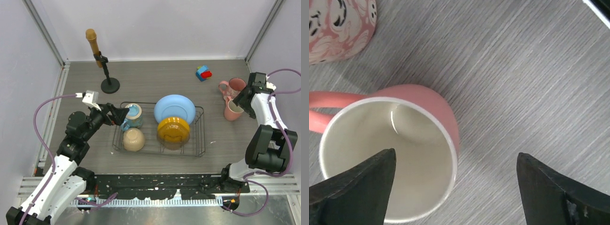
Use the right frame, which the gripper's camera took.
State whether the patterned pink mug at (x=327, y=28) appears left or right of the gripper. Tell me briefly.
Going by the photo, left.
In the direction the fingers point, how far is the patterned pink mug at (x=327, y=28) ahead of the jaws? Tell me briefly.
The patterned pink mug at (x=327, y=28): 2.2 in.
